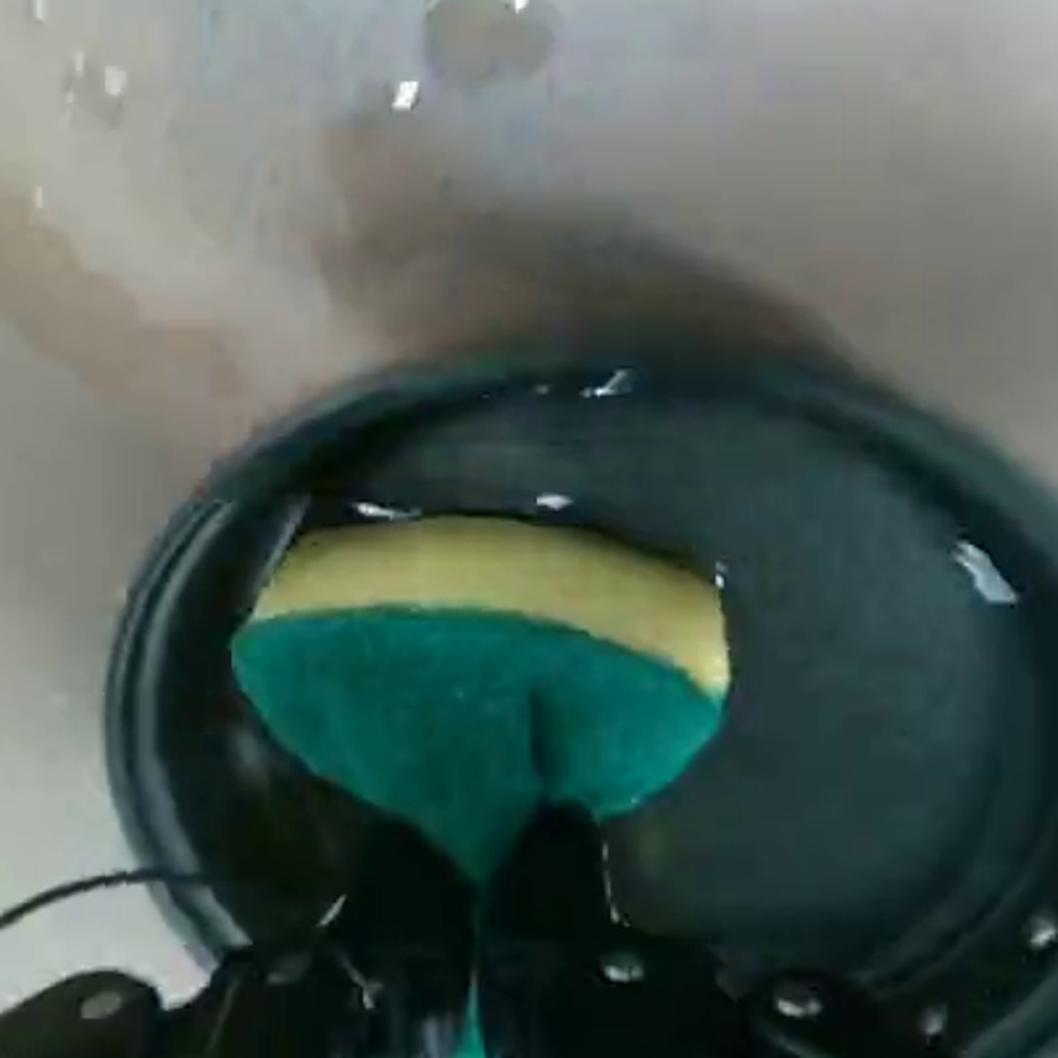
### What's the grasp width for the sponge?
6.4 cm.

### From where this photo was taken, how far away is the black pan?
16.5 cm.

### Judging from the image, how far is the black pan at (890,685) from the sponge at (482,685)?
7.0 cm.

